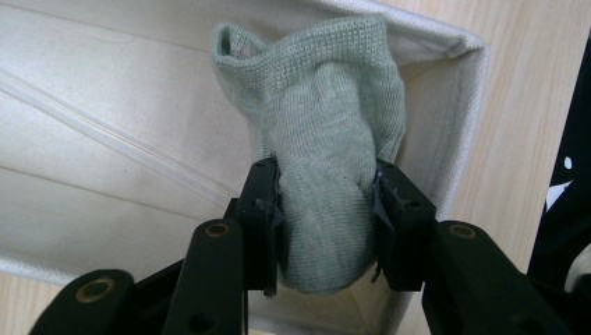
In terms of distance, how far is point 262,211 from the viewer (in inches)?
2.95

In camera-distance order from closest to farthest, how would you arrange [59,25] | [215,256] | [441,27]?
1. [215,256]
2. [441,27]
3. [59,25]

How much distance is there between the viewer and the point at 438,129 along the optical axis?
0.10 metres

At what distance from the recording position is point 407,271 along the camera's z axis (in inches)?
3.08

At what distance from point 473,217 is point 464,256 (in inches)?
6.05

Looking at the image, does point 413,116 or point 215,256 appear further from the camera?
point 413,116

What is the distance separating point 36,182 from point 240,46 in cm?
16.8

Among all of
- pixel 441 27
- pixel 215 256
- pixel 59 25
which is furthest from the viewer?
pixel 59 25

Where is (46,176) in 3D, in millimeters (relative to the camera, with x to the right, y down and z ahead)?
(-152, 5, 183)

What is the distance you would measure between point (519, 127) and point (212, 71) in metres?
0.20

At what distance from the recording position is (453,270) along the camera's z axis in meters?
0.06

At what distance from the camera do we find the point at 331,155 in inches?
3.63

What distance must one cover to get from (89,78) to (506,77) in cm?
25.8

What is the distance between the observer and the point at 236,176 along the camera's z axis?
186 mm

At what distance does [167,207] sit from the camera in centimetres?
18.5

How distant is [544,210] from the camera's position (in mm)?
229

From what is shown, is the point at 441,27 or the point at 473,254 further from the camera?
the point at 441,27

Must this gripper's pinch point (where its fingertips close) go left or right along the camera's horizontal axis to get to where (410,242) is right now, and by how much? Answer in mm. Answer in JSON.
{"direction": "right", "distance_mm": 19}

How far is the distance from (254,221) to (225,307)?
0.03 meters

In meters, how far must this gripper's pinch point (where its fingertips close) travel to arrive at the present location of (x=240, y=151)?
0.09

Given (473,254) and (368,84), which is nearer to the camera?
(473,254)

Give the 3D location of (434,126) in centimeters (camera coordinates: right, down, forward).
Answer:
(4.6, -1.4, 10.0)

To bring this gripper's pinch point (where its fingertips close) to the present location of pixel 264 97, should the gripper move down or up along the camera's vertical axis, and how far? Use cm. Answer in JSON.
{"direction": "up", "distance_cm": 3.2}

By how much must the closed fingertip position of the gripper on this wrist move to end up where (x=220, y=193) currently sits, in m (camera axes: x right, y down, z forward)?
(-0.055, 0.008, 0.072)

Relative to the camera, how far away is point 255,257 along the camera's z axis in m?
0.08

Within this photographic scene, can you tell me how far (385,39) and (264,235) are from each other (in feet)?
0.21

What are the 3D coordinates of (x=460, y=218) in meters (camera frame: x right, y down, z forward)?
(0.106, 0.033, 0.194)
